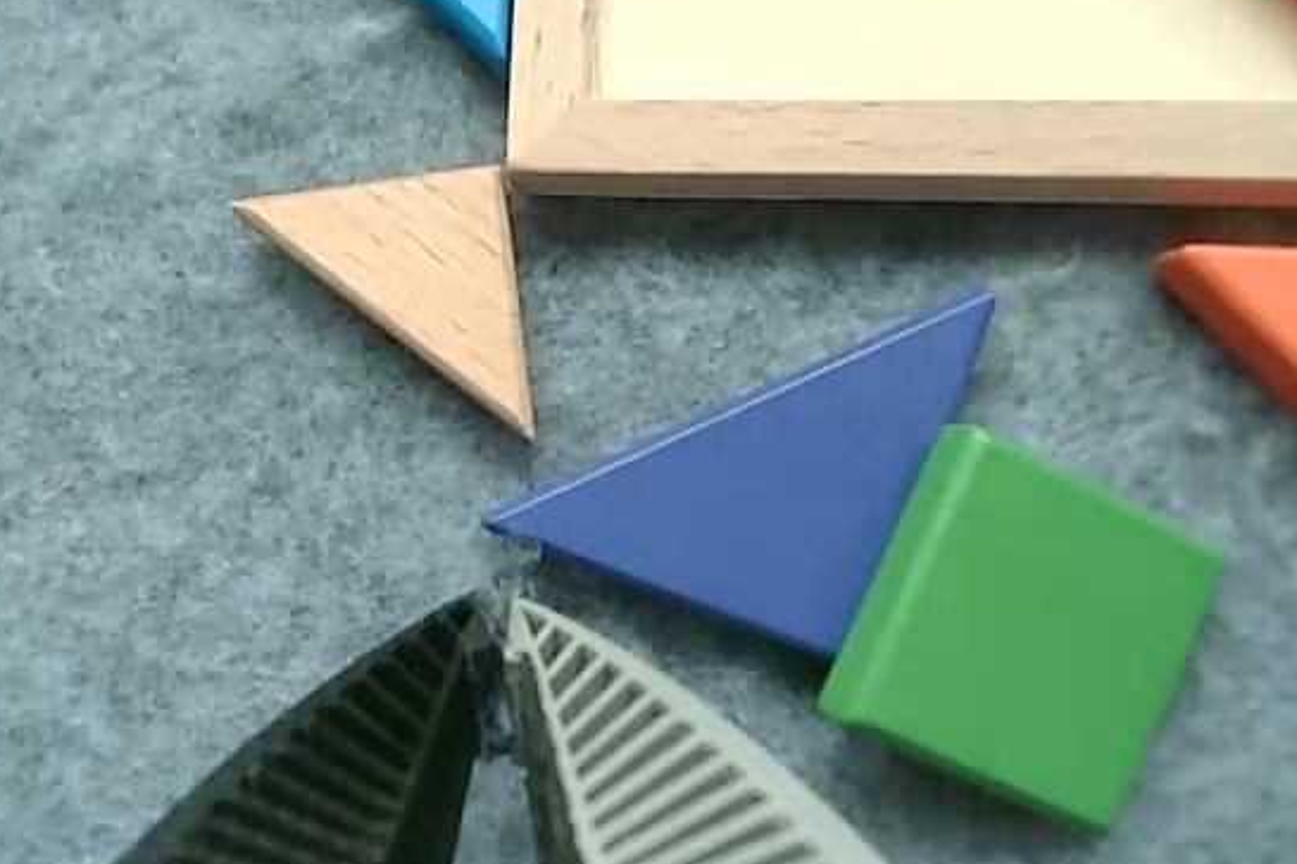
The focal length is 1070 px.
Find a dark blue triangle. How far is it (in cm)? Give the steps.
Location: (757, 510)
Edges: (736, 403), (844, 636)
Span in the image = √((844 − 736)² + (636 − 403)²) = 257 px
True span ≈ 3.0 cm
Depth = focal length × true span ÷ span in the image = 1070 × 3.0 ÷ 257 = 12.5 cm
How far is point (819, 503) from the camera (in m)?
0.125
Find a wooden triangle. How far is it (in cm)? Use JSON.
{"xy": [1238, 289], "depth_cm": 12.3}
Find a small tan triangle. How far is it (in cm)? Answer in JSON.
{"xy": [412, 248], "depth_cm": 13.3}
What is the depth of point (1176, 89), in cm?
13.1
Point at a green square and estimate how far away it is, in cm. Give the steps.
Location: (1017, 650)
Edges: (880, 562), (1171, 693)
Span in the image = √((1171 − 880)² + (693 − 562)²) = 319 px
True span ≈ 3.5 cm
Depth = focal length × true span ÷ span in the image = 1070 × 3.5 ÷ 319 = 11.7 cm
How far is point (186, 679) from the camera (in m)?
0.140
